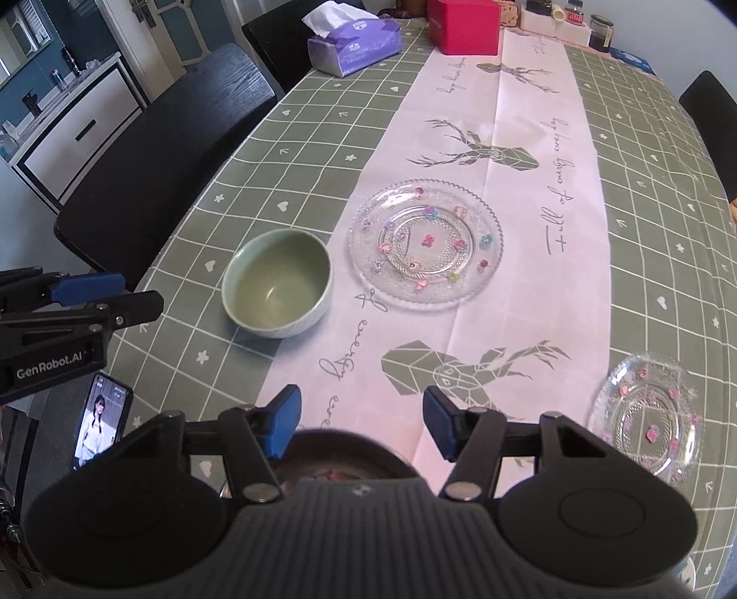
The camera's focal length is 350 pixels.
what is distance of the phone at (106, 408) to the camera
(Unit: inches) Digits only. 11.7
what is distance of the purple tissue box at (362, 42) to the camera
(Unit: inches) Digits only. 18.8
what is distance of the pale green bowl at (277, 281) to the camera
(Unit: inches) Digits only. 13.1
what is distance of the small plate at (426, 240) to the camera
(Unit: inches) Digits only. 13.4
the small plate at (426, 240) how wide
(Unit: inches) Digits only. 6.2
